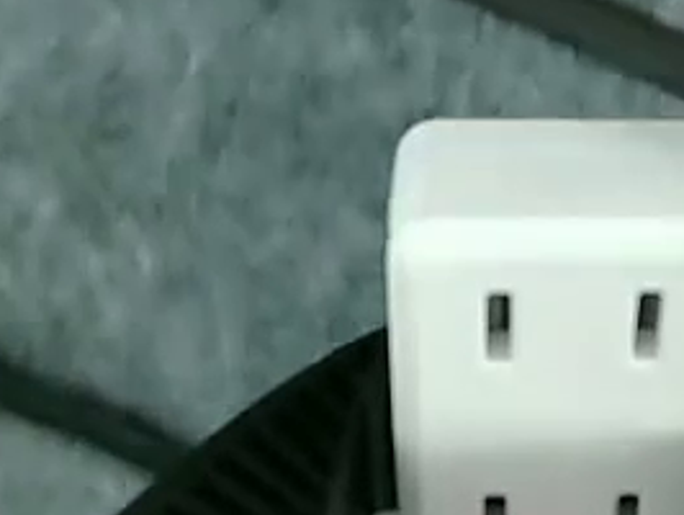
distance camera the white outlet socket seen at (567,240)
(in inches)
About 3.8 inches.

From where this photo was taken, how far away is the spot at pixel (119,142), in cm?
About 14.2 centimetres.

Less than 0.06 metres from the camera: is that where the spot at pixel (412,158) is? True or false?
False.

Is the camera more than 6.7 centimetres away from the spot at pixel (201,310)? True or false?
True.

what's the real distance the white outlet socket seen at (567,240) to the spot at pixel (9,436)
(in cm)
About 9.4 centimetres.

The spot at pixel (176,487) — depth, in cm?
About 10.5 centimetres.

